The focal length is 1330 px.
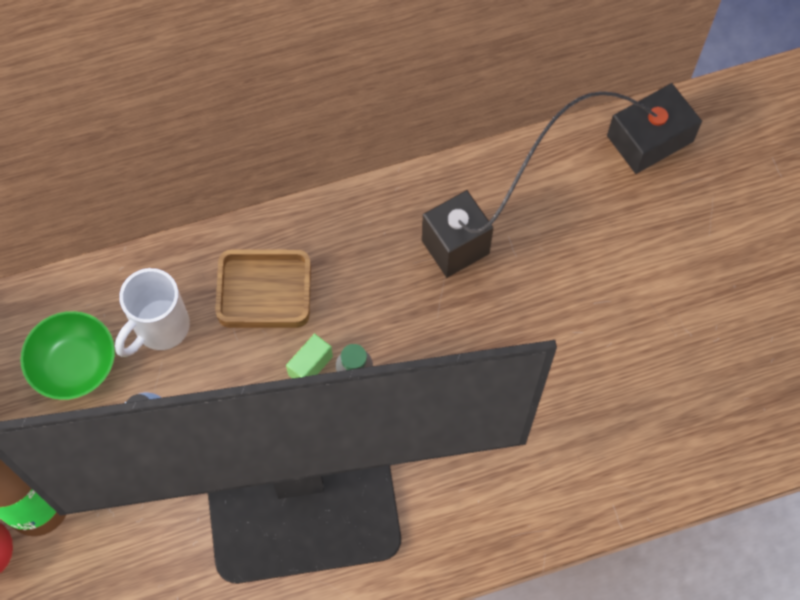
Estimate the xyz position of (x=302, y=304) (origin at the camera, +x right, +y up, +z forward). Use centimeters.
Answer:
(-12.3, -0.6, 168.4)

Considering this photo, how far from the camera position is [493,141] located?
177.4 centimetres

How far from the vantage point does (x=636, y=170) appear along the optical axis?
1744 millimetres

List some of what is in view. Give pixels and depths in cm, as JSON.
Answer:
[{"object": "block", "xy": [310, 358], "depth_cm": 161.7}, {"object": "tray", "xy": [263, 289], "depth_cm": 169.2}]

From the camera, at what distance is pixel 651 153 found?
5.633ft

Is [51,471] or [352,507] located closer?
[51,471]

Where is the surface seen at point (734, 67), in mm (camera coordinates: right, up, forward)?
(455, 316, 1817)

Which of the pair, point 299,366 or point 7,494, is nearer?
point 7,494

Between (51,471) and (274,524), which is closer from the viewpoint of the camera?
(51,471)

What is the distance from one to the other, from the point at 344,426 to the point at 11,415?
526mm

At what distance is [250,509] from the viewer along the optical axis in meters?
1.579

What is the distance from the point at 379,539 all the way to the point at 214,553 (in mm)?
194

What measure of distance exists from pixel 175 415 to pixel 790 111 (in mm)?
1000

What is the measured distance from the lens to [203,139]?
6.894ft

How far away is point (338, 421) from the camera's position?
1.298 metres

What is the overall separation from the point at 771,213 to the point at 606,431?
14.72 inches

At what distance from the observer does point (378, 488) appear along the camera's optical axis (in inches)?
62.54

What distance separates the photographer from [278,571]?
1.552 meters
